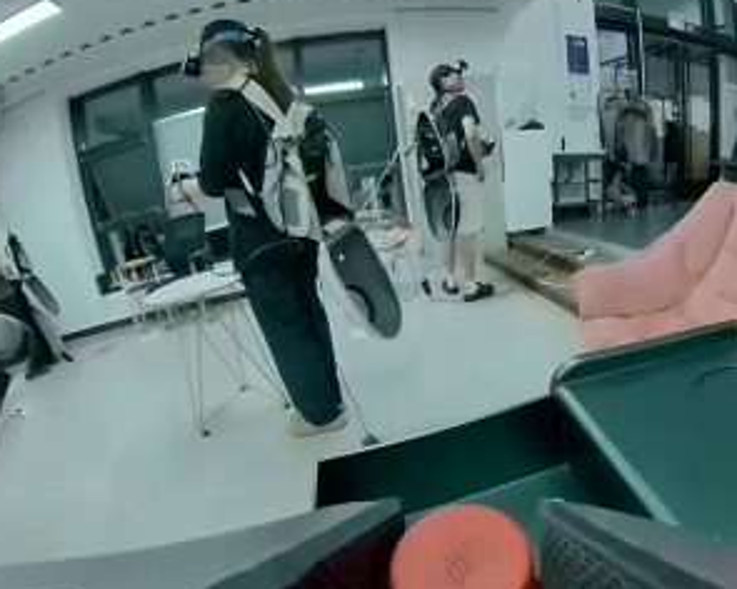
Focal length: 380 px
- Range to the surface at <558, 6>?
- The camera sees the surface at <558, 6> at a depth of 132.1 in.
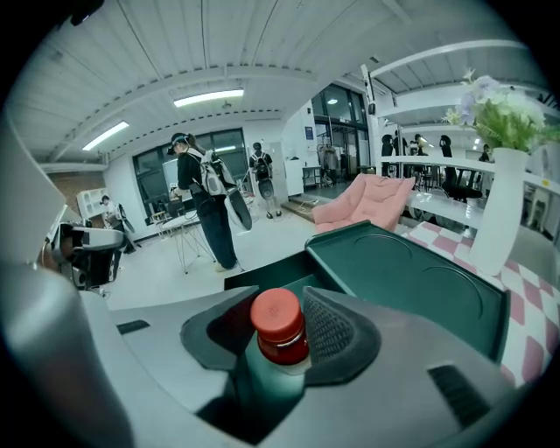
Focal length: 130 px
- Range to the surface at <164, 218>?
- The camera sees the surface at <164, 218> at a depth of 111.7 in.
